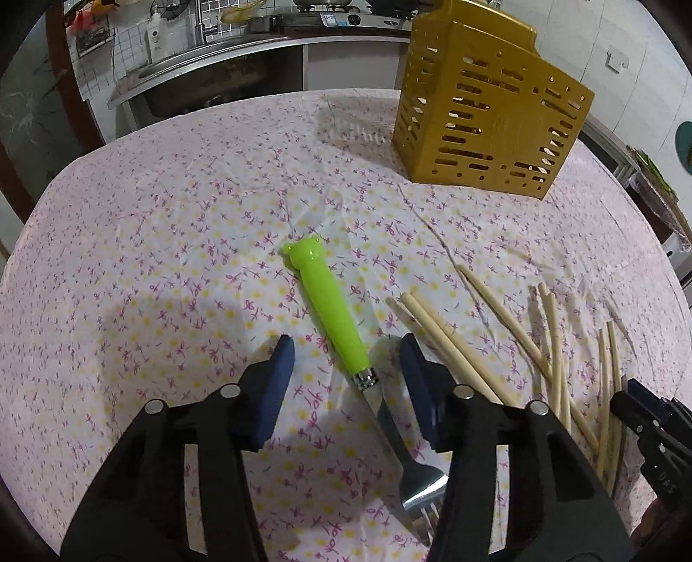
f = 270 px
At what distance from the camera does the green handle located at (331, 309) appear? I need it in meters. I'd say 0.126 m.
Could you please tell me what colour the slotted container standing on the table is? Mustard yellow
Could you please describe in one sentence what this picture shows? A black gripper reaches over a table with a patterned cloth, on which lie a fork and several chopsticks near a slotted container, with a kitchen sink and counter in the background.
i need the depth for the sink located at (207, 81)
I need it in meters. About 0.571 m.
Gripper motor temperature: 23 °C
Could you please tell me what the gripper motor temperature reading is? The gripper motor temperature reading is 23 °C.
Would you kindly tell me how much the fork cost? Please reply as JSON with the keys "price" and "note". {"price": null, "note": "The price of the fork cannot be told from the photo."}
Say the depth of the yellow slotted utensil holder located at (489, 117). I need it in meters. 0.143 m or so.
